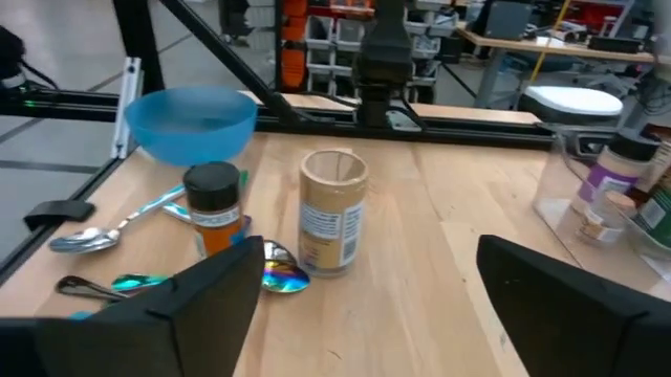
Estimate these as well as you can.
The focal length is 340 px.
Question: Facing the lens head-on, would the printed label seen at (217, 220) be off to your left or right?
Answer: Right

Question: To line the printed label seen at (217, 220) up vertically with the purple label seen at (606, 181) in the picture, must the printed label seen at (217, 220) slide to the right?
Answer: Yes

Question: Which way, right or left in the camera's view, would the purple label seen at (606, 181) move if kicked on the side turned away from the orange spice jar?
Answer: Left

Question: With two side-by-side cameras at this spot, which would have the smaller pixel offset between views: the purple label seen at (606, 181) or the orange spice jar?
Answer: The purple label

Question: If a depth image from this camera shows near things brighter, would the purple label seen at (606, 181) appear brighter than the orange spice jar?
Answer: No

